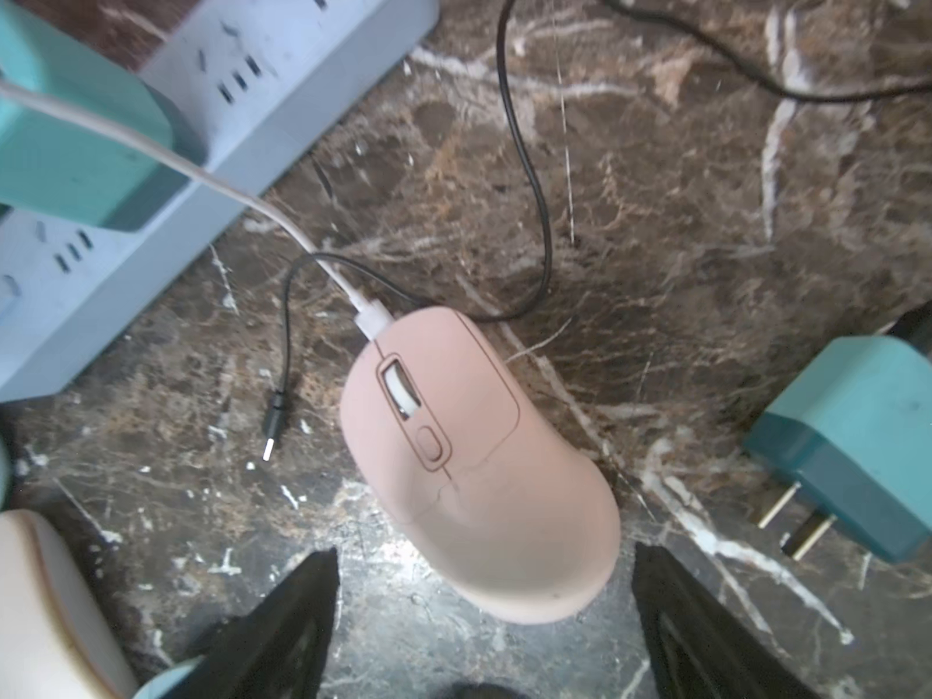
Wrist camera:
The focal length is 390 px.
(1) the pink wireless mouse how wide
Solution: 0.052 metres
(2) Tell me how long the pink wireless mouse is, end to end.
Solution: 0.101 metres
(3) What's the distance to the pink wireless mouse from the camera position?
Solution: 0.111 metres
